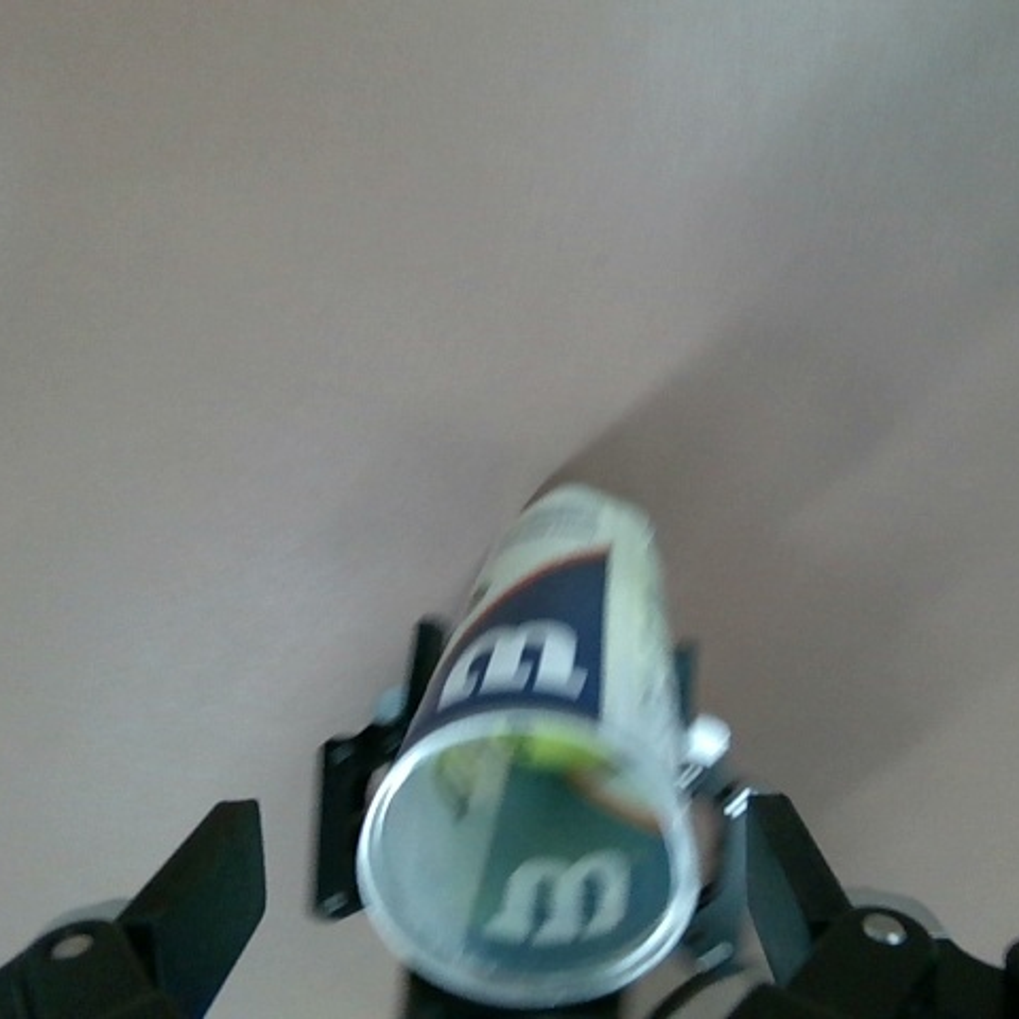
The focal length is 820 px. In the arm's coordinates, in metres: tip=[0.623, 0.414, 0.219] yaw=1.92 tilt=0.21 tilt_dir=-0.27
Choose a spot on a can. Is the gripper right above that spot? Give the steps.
Can: pixel (531, 850)
Where the gripper would land: (587, 513)
Error right in the image ≈ 0.001 m
Error up in the image ≈ -0.029 m
Image right, in the arm's axes = (cos(yaw), sin(yaw)) = (cos(1.92), sin(1.92)) = (-0.342, 0.940)
Image up, in the arm's axes = (-sin(yaw), cos(yaw)) = (-0.940, -0.342)
Move = error right × image right + error up × image up = 0.001 × (-0.342, 0.940) + (-0.029) × (-0.940, -0.342) = (0.027, 0.011) m
Target = tip + move = (0.623, 0.414) + (0.027, 0.011) = (0.650, 0.425) m
Distance to move = √(0.027² + 0.011²) = 0.029 m
Lined up (within 0.02 m)? 0.029 ≥ 0.02, so no
